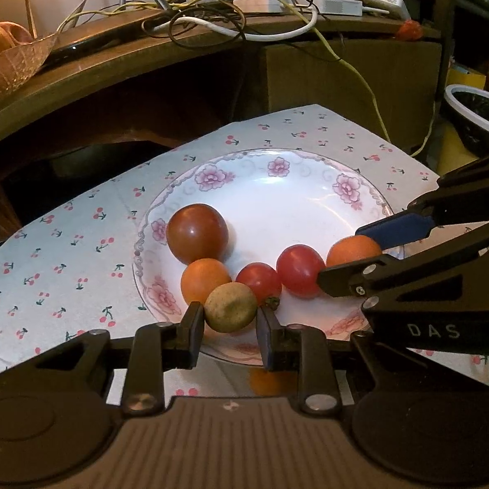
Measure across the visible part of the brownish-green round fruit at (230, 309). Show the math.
Actual size ≈ 2.5 cm
Opposite edges: (219, 286), (241, 330)
Size in pixels = √((241 − 219)² + (330 − 286)²) = 49 px
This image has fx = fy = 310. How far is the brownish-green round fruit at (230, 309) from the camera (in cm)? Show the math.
Depth = focal length × actual size ÷ size in pixels = 310 × 2.5 ÷ 49 = 15.8 cm
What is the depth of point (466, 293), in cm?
6.6
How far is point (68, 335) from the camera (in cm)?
19.5
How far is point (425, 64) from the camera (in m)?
0.426
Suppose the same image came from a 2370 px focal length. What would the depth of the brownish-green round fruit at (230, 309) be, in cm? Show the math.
Depth = focal length × actual size ÷ size in pixels = 2370 × 2.5 ÷ 49 = 120.9 cm
